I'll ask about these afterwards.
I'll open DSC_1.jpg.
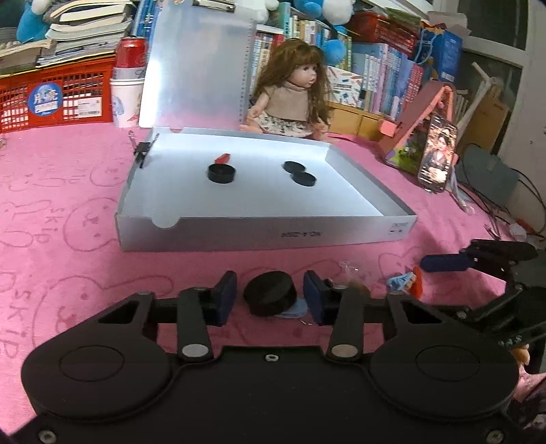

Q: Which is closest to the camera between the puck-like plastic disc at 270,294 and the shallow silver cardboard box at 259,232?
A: The puck-like plastic disc
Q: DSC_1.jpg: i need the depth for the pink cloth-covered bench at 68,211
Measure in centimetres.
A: About 19.1 cm
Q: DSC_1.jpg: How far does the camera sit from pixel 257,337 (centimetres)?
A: About 14.5 cm
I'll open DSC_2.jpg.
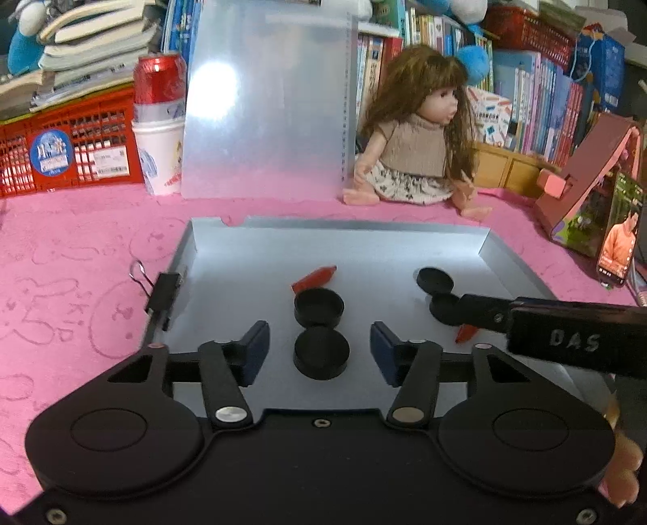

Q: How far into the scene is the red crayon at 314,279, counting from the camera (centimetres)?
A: About 22.7 cm
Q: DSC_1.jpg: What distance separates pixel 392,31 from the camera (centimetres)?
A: About 56.4 cm
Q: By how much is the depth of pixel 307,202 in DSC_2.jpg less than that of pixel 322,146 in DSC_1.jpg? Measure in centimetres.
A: 6.1 cm
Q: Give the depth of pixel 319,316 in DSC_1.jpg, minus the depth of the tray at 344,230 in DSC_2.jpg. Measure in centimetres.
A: -16.5 cm
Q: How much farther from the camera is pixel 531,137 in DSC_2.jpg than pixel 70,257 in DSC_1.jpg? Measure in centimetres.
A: 34.2 cm
